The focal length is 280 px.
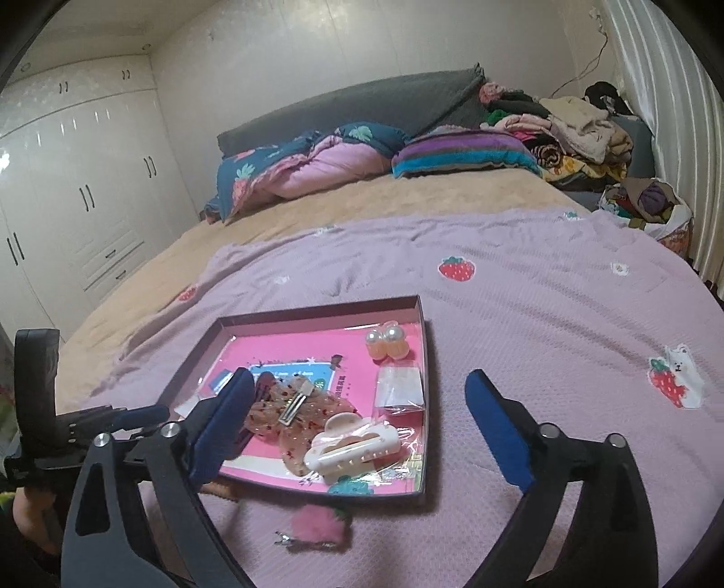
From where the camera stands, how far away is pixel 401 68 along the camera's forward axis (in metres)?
1.531

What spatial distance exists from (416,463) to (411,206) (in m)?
0.675

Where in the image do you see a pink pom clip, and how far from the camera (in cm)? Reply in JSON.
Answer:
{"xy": [317, 525], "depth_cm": 14.1}

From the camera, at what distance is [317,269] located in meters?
0.510

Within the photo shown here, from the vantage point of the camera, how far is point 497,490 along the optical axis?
0.148 m

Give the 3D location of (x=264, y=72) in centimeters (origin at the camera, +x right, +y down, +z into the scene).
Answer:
(-80.0, -188.0, 165.5)

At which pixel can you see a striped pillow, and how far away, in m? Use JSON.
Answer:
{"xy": [462, 154], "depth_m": 0.951}

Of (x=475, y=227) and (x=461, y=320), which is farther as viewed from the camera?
(x=475, y=227)

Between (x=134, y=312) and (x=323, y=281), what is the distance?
677 millimetres

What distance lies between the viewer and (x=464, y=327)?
301mm

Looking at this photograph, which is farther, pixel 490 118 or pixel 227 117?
pixel 227 117

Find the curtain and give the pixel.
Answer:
(670, 113)

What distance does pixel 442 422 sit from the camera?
0.214m

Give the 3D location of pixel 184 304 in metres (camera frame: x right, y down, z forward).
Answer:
(-0.382, 0.017, 0.518)

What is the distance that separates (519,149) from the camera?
896 millimetres

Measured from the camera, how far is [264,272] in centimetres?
55.5

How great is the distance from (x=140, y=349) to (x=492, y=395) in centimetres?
57.2

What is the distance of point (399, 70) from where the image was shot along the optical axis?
154.2 centimetres

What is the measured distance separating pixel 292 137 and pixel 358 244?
69.15 inches
